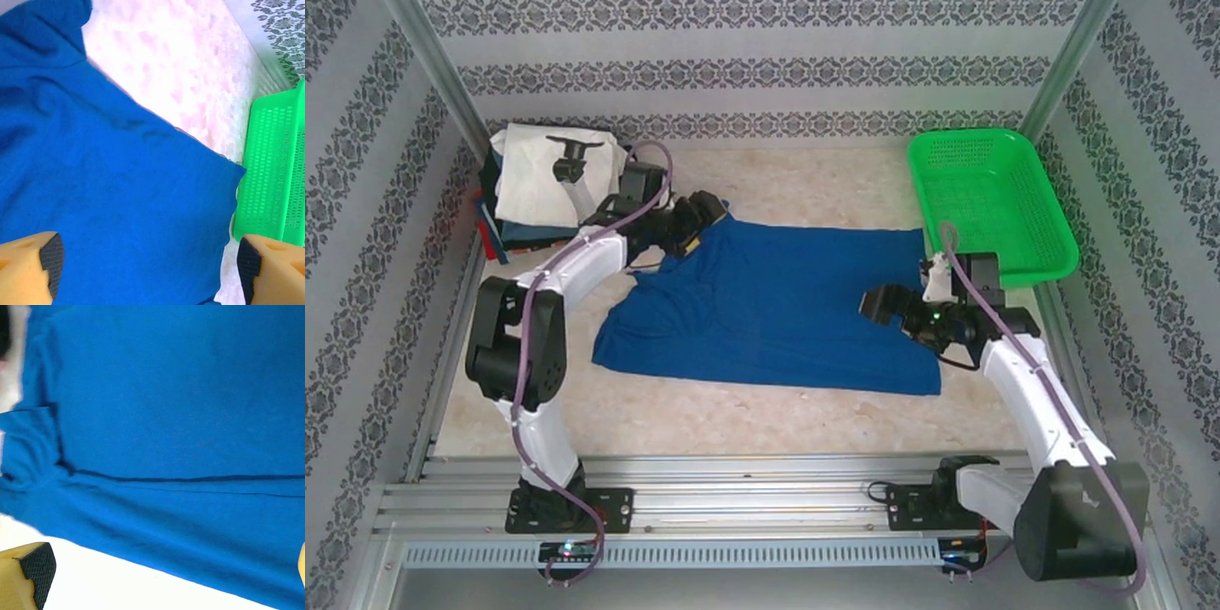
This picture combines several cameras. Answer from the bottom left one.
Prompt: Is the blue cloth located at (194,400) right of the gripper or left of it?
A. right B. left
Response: A

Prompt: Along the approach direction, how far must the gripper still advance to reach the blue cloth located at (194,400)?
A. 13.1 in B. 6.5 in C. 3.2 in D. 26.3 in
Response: B

